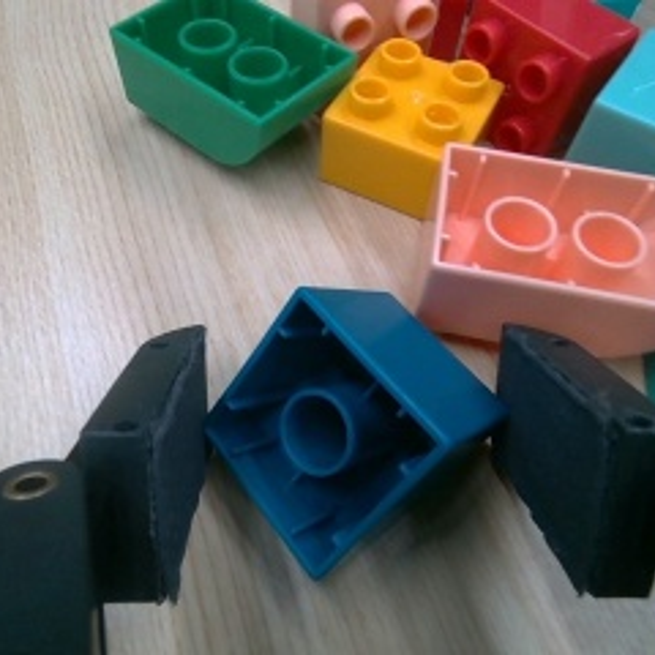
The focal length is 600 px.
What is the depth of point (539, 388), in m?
0.08
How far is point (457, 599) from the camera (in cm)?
9.5
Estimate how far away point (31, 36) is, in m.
0.17
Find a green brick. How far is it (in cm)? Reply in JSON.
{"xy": [236, 72], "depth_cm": 13.1}
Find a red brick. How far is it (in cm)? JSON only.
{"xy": [547, 61], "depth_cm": 12.3}
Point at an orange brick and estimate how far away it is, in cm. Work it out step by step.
Pixel: (413, 115)
Endpoints: (366, 195), (433, 61)
Span in pixels = sqrt((433 - 366)^2 + (195 - 61)^2) = 150 px
Real span: about 3.4 cm
Distance from the camera = focal length * real span / span in pixels = 600 * 3.4 / 150 = 13.6 cm
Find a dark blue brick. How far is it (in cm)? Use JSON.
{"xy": [353, 421], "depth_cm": 7.3}
